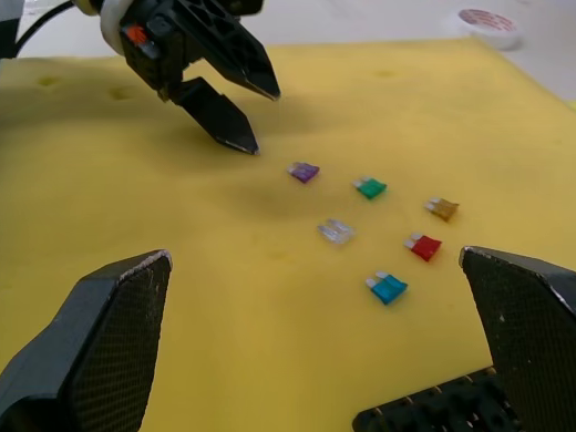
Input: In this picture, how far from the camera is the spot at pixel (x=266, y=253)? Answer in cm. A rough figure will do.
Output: around 26 cm
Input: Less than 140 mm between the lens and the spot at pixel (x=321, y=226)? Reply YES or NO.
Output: NO
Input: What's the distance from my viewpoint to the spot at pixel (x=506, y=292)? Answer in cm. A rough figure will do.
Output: around 9 cm
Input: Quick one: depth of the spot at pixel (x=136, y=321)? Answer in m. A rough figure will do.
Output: around 0.08 m
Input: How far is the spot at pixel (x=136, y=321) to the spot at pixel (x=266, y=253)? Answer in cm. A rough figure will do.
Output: around 18 cm
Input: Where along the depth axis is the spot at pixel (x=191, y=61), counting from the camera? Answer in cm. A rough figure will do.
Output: around 28 cm
